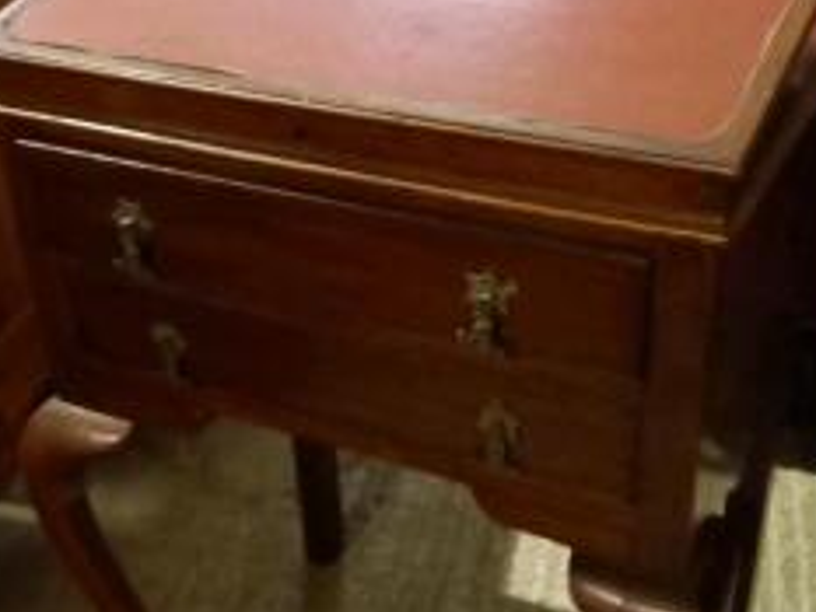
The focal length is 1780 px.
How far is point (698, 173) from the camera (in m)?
1.157
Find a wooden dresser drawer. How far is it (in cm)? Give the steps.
Pixel: (348, 264)
Endpoints: (26, 194), (642, 326)
Apparent span = √((642 - 26)² + (326 - 194)²) = 630 px
True span ≈ 47.2 cm
Distance from the camera = focal length × true span / apparent span = 1780 × 47.2 / 630 = 133.4 cm
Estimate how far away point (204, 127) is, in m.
1.317
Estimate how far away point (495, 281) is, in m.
1.273
